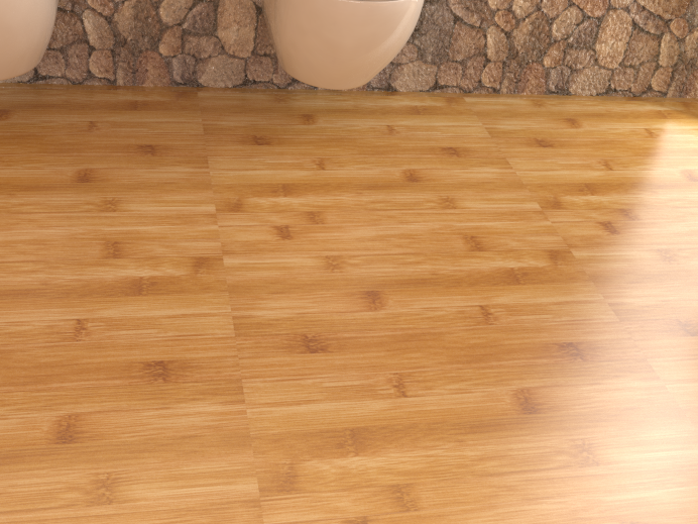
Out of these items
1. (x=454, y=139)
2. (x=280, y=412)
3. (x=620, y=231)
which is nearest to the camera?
(x=280, y=412)

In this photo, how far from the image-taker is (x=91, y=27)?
2436 mm

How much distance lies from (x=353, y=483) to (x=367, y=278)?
0.57 m

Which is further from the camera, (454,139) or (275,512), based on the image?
(454,139)

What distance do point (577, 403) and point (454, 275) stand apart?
43 centimetres

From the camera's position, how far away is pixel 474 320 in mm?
1892

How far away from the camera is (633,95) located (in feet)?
9.65

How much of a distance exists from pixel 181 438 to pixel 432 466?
1.41ft

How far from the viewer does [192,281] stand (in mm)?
1881

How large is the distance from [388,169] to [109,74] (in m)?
0.86

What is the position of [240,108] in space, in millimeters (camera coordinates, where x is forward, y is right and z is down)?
(2560, -313, -443)

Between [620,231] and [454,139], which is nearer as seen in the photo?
[620,231]

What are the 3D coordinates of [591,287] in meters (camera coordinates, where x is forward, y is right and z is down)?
(2.05, 0.55, 0.06)

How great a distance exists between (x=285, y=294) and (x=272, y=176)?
1.60ft

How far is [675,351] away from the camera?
189cm

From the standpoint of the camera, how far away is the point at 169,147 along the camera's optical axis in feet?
7.63

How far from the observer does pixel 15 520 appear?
1.36 m

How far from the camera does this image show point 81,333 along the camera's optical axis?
1.71 meters

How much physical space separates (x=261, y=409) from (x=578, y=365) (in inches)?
25.7

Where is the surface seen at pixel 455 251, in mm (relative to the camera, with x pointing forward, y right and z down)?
(2094, 248, -24)

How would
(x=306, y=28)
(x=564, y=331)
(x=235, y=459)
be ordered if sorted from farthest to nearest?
(x=306, y=28) → (x=564, y=331) → (x=235, y=459)

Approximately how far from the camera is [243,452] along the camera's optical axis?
4.99 ft

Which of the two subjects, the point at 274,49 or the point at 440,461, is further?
the point at 274,49
